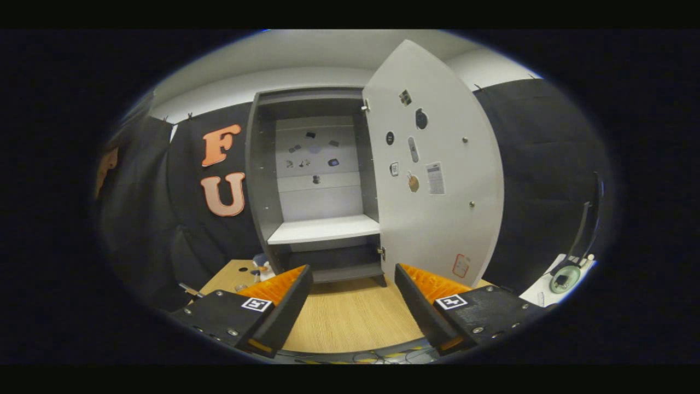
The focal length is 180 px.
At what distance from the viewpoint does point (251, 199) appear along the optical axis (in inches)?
17.17

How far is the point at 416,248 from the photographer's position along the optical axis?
1.063ft

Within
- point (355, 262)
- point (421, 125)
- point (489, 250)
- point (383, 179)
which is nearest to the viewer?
point (489, 250)

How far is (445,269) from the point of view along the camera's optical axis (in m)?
0.228

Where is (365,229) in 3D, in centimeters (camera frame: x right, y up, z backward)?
(5.1, -10.8, -59.0)

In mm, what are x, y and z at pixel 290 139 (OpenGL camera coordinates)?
(-277, 321, -719)

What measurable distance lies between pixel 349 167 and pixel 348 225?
1.059 ft

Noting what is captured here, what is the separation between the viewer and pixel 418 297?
0.086 meters

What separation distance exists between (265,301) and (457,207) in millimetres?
229

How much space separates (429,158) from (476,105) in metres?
0.126

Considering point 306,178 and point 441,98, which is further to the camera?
point 306,178

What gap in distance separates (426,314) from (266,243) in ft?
1.714

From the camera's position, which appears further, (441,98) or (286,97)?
(286,97)

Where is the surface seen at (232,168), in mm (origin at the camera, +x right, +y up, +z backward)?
(-642, 203, -765)

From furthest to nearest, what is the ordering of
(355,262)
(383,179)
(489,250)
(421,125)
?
(355,262) → (383,179) → (421,125) → (489,250)

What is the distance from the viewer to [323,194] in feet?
2.576

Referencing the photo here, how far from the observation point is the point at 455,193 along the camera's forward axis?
0.638 feet

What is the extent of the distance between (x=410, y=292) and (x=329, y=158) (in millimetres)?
747

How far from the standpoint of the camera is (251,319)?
5.3 centimetres

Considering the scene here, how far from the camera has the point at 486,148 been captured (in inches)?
5.13

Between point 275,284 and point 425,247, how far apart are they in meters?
0.267

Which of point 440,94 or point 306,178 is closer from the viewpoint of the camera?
point 440,94

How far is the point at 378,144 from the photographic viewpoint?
1.472 ft
